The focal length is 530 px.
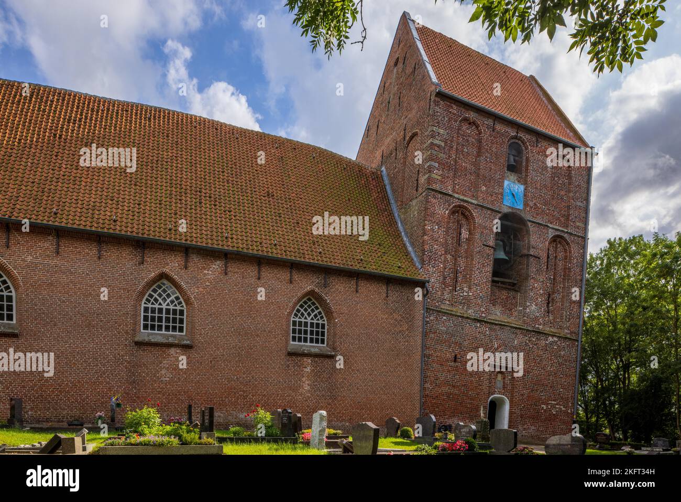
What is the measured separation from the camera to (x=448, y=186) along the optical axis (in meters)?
18.7

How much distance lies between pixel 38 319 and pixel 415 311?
10671 mm

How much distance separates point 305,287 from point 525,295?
868 centimetres

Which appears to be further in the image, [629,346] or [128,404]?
[629,346]

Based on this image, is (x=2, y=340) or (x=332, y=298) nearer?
(x=2, y=340)

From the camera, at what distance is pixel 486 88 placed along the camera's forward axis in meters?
21.5

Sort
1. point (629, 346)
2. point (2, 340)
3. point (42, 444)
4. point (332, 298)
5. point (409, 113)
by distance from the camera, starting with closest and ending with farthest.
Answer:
1. point (42, 444)
2. point (2, 340)
3. point (332, 298)
4. point (409, 113)
5. point (629, 346)

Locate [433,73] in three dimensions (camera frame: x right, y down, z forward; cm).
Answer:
(347, -663, 1991)

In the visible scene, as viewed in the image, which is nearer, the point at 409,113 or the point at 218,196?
the point at 218,196

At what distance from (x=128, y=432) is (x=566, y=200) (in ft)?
58.6

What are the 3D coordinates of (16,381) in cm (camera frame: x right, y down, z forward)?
(-765, 307, 1260)

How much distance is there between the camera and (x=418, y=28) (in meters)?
22.1

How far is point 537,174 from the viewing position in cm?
2078

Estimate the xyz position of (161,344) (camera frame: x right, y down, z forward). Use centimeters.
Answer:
(-471, 245, 1404)

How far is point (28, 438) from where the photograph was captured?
1054 centimetres

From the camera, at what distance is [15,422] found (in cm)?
1207

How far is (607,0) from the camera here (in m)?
6.07

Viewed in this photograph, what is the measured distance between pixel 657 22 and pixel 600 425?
114 ft

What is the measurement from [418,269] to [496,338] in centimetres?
382

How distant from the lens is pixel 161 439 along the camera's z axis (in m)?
8.53

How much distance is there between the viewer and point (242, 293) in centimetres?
1515

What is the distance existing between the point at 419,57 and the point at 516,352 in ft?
38.3

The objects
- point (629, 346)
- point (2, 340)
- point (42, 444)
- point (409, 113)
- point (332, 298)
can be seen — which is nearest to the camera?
point (42, 444)
